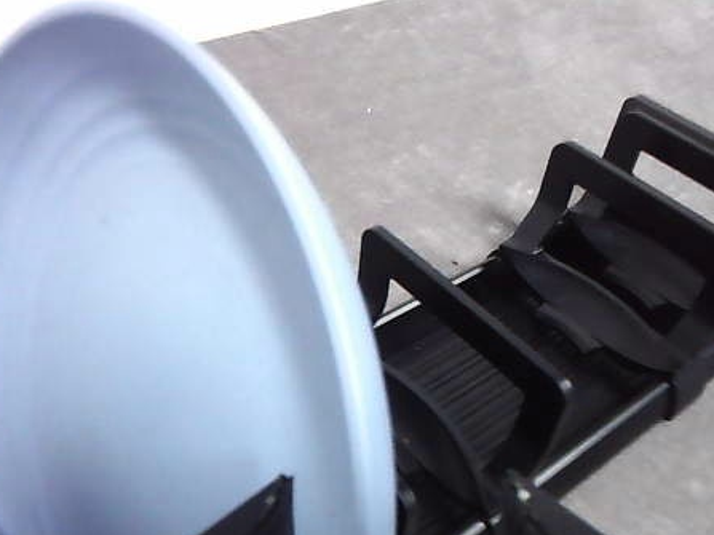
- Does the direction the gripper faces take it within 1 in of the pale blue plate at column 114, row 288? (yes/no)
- No.
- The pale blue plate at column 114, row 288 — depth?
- Approx. 7.9 in.
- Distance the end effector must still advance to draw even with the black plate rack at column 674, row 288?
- Approx. 8.4 in.
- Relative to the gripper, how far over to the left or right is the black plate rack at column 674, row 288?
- 5.1 in to the right.
